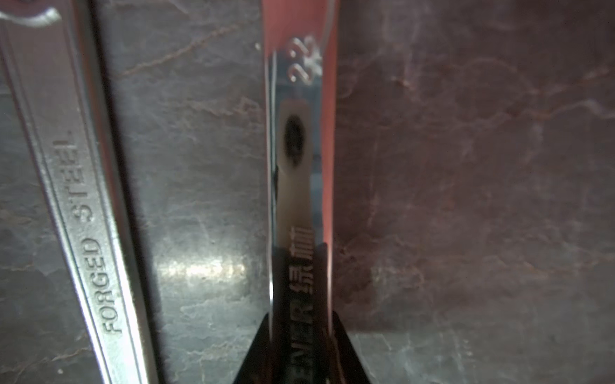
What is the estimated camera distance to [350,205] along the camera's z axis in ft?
0.28

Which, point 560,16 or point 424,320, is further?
point 424,320

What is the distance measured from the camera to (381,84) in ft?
0.25

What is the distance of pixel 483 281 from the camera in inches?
3.70

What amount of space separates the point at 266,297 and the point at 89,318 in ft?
0.23

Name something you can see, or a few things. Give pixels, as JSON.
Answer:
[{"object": "polished steel combination wrench", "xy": [299, 149]}]

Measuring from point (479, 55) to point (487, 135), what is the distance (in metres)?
0.02

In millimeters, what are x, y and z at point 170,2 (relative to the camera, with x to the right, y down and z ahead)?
(-41, -53, 69)

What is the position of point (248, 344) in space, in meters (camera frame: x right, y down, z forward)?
(-0.026, 0.062, 0.101)

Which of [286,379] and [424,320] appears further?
[424,320]

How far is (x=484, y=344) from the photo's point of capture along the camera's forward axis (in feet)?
0.33

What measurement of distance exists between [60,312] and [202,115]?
0.10 meters

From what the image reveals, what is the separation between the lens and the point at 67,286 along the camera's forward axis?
9.3 cm

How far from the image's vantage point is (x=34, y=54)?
0.07m

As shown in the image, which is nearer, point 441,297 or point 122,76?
point 122,76

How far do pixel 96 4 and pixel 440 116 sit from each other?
11.2 cm

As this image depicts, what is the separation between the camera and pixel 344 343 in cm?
7.3

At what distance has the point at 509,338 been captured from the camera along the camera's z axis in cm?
10.1
